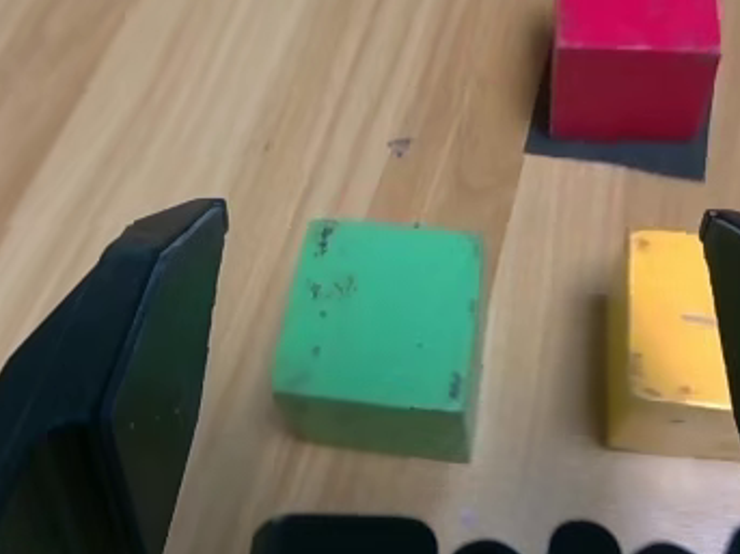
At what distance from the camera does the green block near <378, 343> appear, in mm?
The camera is 169mm from the green block near <378, 343>.

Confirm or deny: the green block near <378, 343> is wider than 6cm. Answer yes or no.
no

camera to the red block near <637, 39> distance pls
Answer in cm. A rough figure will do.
Somewhere near 21cm.

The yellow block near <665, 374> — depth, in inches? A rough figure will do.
I'd estimate 6in.

